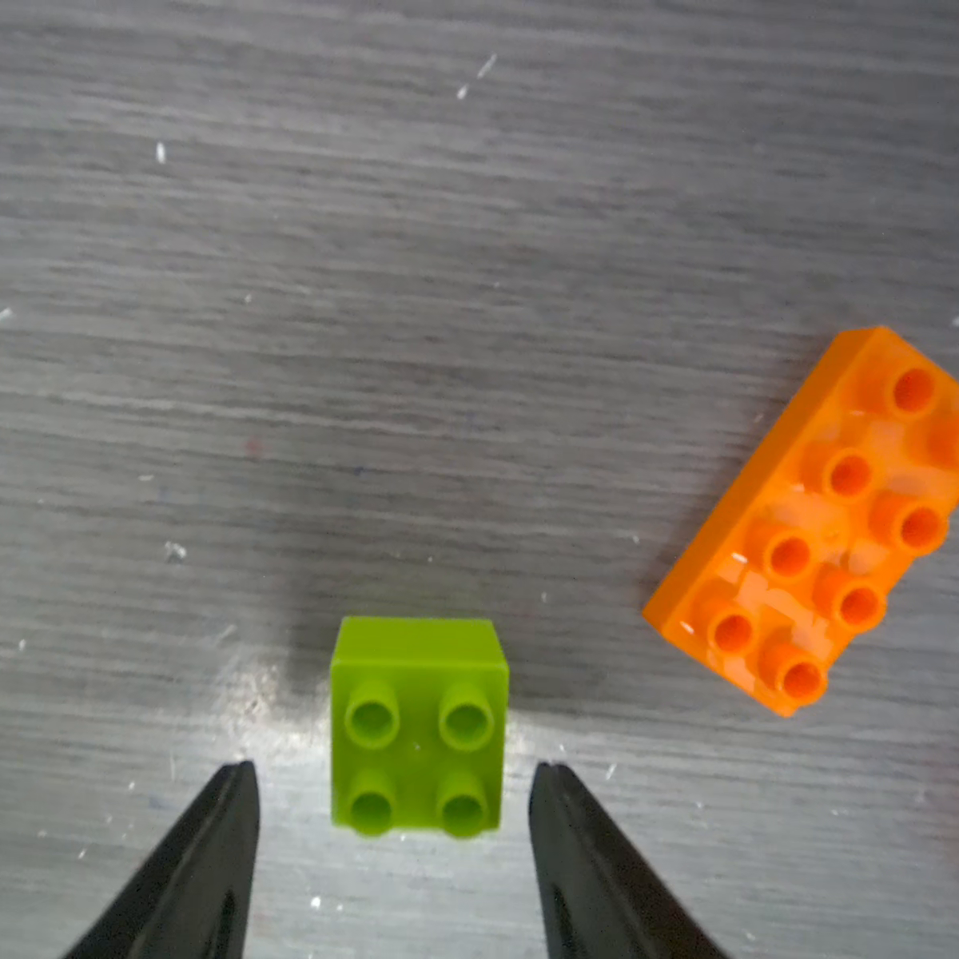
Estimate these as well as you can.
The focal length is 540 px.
Estimate the camera's range to the lime green square lego brick at (416,723).
A. 0.18 m B. 0.09 m C. 0.36 m
Answer: B
The lime green square lego brick at (416,723) - up or down from the gripper axis in the wrist image?
A. down B. up
Answer: B
